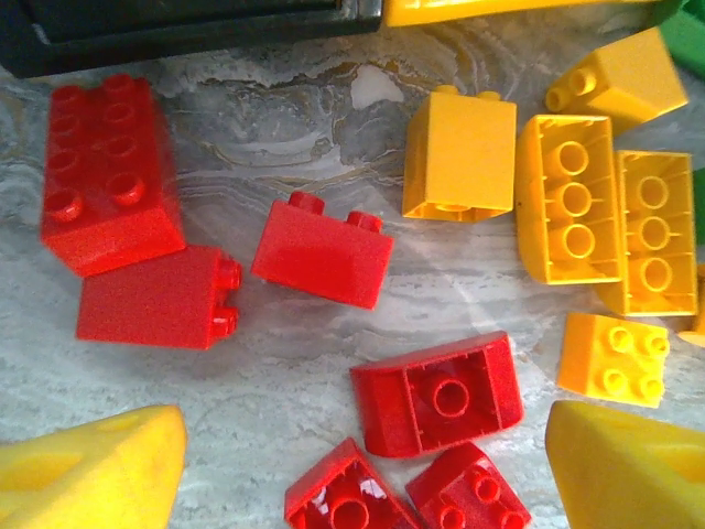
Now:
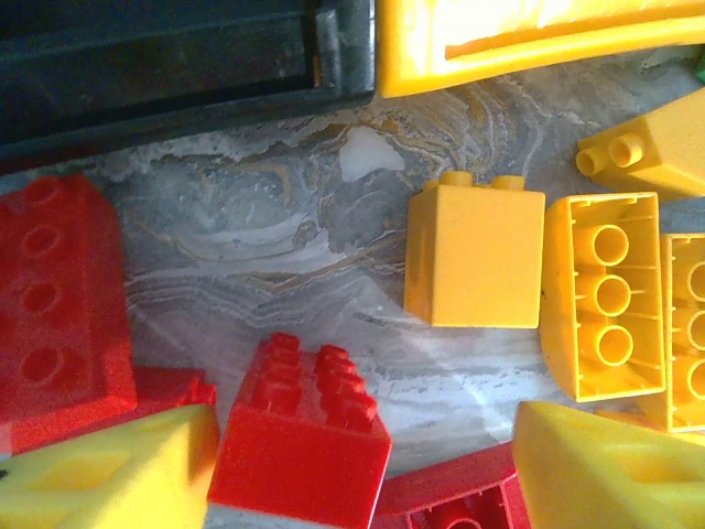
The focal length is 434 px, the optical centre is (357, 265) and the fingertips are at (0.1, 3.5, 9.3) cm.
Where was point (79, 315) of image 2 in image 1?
[150, 159]
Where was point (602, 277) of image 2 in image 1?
[566, 184]
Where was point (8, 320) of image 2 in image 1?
[91, 165]
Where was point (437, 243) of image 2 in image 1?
[431, 136]
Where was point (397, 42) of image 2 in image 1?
out of view
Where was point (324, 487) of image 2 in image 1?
[340, 270]
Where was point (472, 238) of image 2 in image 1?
[458, 134]
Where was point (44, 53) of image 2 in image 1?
out of view
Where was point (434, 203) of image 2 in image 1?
[427, 106]
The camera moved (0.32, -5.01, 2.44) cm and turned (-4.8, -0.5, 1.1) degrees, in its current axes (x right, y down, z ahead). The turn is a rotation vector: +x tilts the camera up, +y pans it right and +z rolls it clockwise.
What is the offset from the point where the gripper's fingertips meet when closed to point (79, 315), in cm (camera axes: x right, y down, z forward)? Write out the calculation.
Same point in image 1: (150, 159)
Lens distortion: small
Corrected for the turn = (150, 159) rotated by (4.8, 0.5, -1.1) degrees = (147, 124)
Parallax in y = 124 - 315 = -191 px
Pixels from centre = 124 - 265 = -141 px
Depth = (focal length × move down - pixels from centre × move ahead) / parallax = (434 × (-5.01) - (-141) × 2.44) / (-191) = (-2174.34 - (-344.04)) / (-191) = -1830.3 / (-191) = 9.6 cm
Right of the camera = (x - centre x) × depth / focal length = (79 - 357) × 9.6 / 434 = -6.1 cm
Down from the camera = (y - centre y) × depth / focal length = (315 - 265) × 9.6 / 434 = 1.1 cm
From the fingertips = (right, down, depth) - fingertips = (-6.1, 1.1, 9.6) - (0.1, 3.5, 9.3) = (-6.2, -2.4, 0.3) cm
Would closing now pinch that exact spot? no
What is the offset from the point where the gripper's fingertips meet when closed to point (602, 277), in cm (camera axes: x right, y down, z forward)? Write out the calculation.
Same point in image 1: (566, 184)
Lens distortion: small
Corrected for the turn = (566, 184) rotated by (4.8, 0.5, -1.1) degrees = (573, 141)
Parallax in y = 141 - 277 = -136 px
Pixels from centre = 141 - 265 = -124 px
Depth = (focal length × move down - pixels from centre × move ahead) / parallax = (434 × (-5.01) - (-124) × 2.44) / (-136) = (-2174.34 - (-302.56)) / (-136) = -1871.78 / (-136) = 13.8 cm
Right of the camera = (x - centre x) × depth / focal length = (602 - 357) × 13.8 / 434 = 7.8 cm
Down from the camera = (y - centre y) × depth / focal length = (277 - 265) × 13.8 / 434 = 0.4 cm
From the fingertips = (right, down, depth) - fingertips = (7.8, 0.4, 13.8) - (0.1, 3.5, 9.3) = (7.7, -3.1, 4.5) cm
Would closing now pinch that exact spot? no
